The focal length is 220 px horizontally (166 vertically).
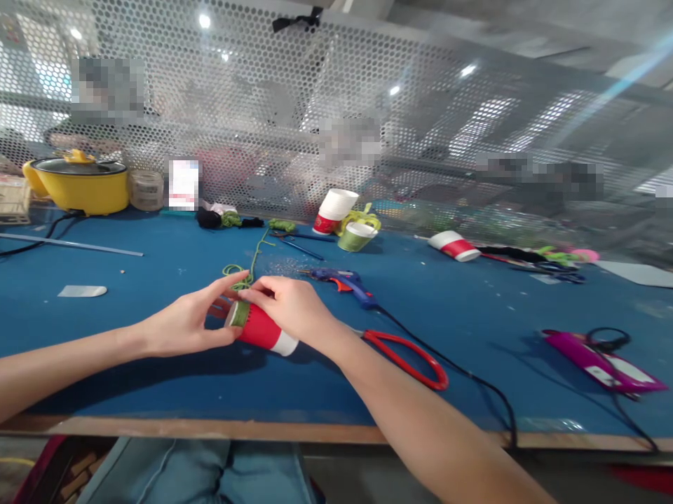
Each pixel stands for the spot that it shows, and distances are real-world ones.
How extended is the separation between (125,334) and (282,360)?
186 millimetres

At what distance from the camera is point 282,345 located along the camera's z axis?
243 millimetres

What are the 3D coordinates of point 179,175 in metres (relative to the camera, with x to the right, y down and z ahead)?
(-0.373, -0.258, 0.455)

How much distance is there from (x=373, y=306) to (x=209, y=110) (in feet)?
10.111

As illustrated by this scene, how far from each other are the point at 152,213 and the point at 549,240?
53.12 inches

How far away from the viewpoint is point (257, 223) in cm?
56.6

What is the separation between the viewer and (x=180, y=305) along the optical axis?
0.187m

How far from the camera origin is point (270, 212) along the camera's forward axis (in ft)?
2.142

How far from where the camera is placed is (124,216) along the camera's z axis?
39.0cm

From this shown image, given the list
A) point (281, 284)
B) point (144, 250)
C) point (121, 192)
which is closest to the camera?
point (281, 284)

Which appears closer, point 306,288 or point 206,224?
point 306,288

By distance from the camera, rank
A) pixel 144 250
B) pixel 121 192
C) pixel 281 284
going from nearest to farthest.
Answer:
pixel 281 284
pixel 144 250
pixel 121 192

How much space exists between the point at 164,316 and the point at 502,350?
19.90 inches

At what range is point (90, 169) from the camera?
30.9 centimetres

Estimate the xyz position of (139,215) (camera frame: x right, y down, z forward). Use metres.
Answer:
(-0.467, -0.123, 0.418)

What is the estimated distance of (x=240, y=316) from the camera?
0.229 m

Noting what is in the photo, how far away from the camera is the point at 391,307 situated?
458mm

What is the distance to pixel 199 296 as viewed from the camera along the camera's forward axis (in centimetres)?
20.1

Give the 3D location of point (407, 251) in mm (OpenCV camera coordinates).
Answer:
(172, -1, 721)

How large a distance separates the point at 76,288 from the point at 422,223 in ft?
3.319

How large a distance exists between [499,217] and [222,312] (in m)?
1.244

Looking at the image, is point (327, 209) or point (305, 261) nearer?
point (305, 261)
